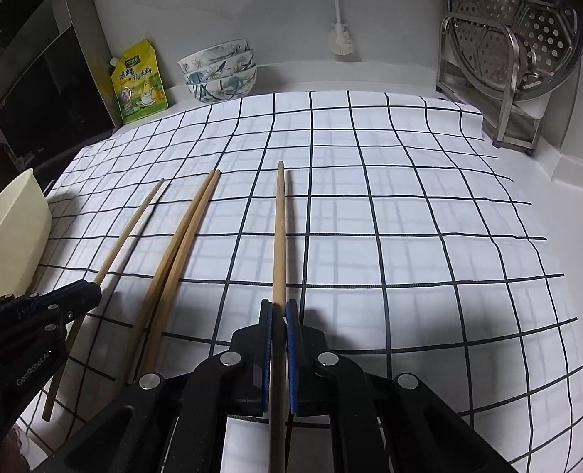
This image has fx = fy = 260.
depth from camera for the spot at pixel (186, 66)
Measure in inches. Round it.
11
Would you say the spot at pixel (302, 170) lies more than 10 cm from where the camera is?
yes
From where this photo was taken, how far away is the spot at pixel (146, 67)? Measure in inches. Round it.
15
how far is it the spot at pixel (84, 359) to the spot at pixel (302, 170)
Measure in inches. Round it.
9
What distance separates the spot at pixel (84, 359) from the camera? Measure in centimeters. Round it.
12
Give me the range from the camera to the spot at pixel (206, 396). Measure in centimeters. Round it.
6
